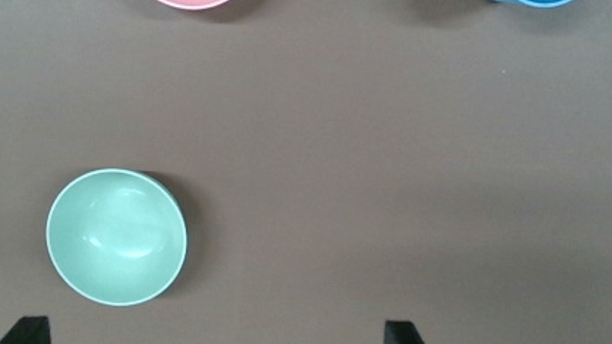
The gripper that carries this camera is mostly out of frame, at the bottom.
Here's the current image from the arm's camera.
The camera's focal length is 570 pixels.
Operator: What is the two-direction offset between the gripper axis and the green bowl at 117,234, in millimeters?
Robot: left 133 mm, down 101 mm
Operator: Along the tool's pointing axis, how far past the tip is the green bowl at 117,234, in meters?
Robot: around 0.417 m
